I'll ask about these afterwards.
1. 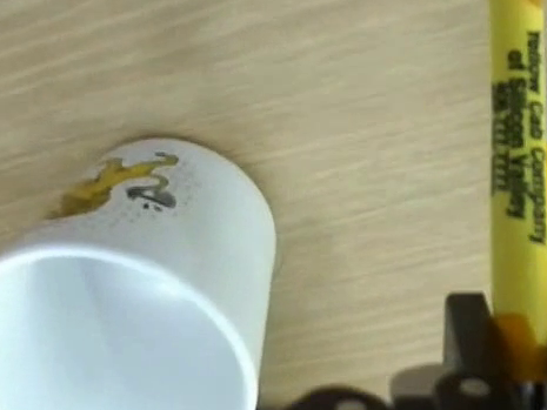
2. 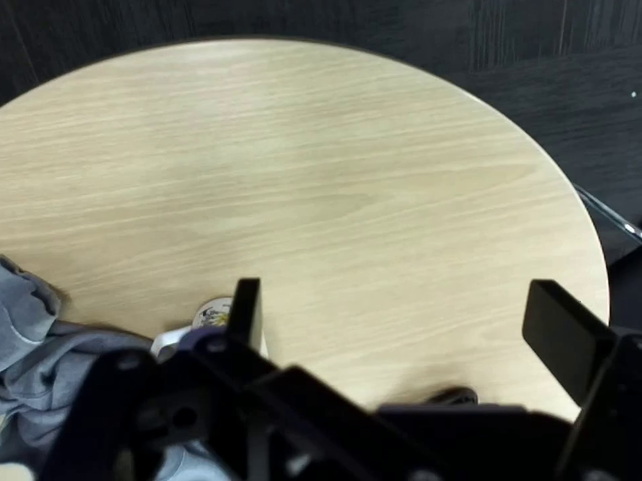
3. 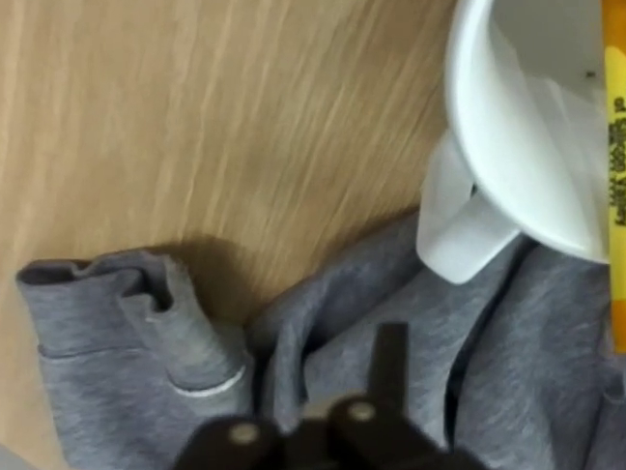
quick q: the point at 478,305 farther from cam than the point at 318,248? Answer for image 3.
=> no
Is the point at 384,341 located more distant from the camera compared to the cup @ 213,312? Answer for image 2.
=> yes
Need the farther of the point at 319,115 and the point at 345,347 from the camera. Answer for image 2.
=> The point at 345,347 is further away.
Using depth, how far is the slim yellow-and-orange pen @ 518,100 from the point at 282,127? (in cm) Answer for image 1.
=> Straight line: 15.8 centimeters.
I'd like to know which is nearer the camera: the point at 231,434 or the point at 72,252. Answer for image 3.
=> It looks like the point at 231,434 is nearer.
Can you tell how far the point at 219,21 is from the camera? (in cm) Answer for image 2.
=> I'd say 119.4 centimeters.
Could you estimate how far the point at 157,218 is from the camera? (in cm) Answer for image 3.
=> 27.7 centimeters from the camera.
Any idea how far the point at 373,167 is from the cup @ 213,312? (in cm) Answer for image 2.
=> About 22.3 centimeters apart.
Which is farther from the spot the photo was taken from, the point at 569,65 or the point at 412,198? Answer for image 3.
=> The point at 412,198 is the more distant one.
